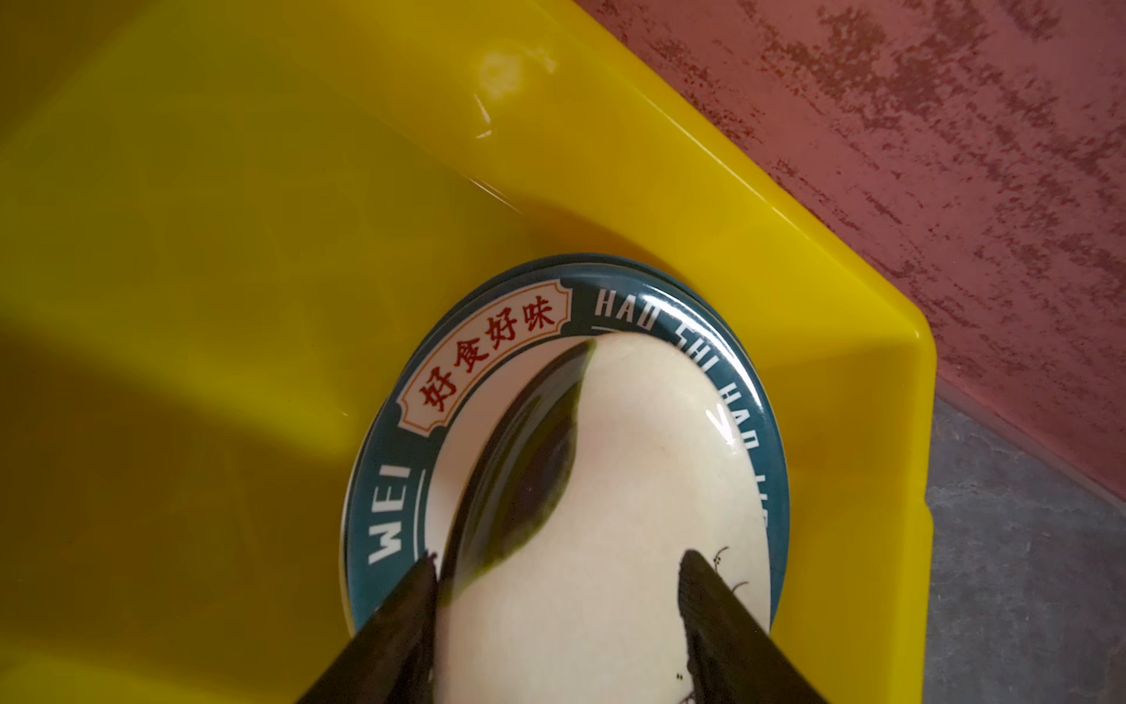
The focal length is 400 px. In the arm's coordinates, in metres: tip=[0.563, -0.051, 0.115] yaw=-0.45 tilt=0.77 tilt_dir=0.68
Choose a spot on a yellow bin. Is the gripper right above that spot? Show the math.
Yellow bin: pixel (275, 172)
Spot straight below the gripper: (476, 516)
Offset right in the image: about -0.092 m
Offset up in the image: about 0.135 m
Image right, in the arm's axes = (cos(yaw), sin(yaw)) = (cos(-0.45), sin(-0.45)) = (0.900, -0.435)
Image up, in the arm's axes = (-sin(yaw), cos(yaw)) = (0.435, 0.900)
Move = offset right * image right + offset up * image up = -0.092 * (0.900, -0.435) + 0.135 * (0.435, 0.900) = (-0.024, 0.162) m
Target = tip + move = (0.563, -0.051) + (-0.024, 0.162) = (0.539, 0.111) m
Length of the move = sqrt((-0.024)^2 + 0.162^2) = 0.164 m
Lined up (within 0.02 m)? 0.164 >= 0.02, so no
